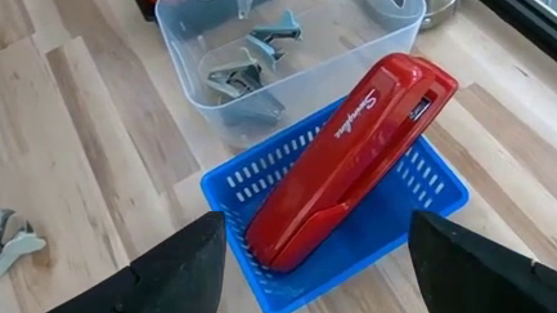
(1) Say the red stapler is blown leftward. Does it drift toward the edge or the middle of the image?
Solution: the middle
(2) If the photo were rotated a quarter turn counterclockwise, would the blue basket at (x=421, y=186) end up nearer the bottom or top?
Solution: top
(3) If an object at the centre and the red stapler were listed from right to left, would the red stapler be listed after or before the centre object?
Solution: before
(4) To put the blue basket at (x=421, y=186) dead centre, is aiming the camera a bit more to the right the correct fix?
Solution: yes
